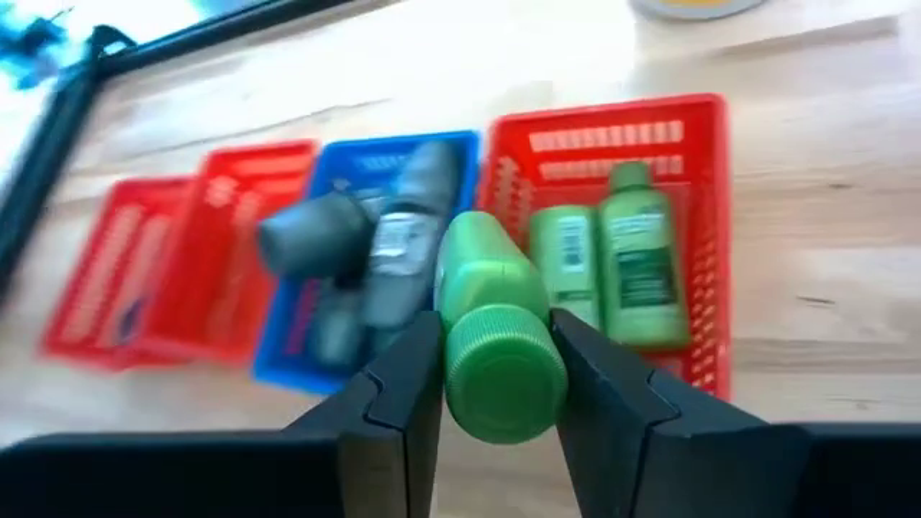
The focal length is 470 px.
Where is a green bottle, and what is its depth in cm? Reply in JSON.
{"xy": [507, 382], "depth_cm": 8.3}
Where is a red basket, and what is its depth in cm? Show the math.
Location: (203, 318)
Edges: (191, 357), (257, 147)
Size in the image = √((257 − 191)² + (357 − 147)²) = 220 px
Real size ≈ 15.3 cm
Distance = focal length × real size / size in the image = 470 × 15.3 / 220 = 32.7 cm
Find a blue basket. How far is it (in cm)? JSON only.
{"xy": [363, 163], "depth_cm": 30.5}
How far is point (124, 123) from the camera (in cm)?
56.3
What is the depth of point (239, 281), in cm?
37.2
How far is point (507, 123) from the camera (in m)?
0.25
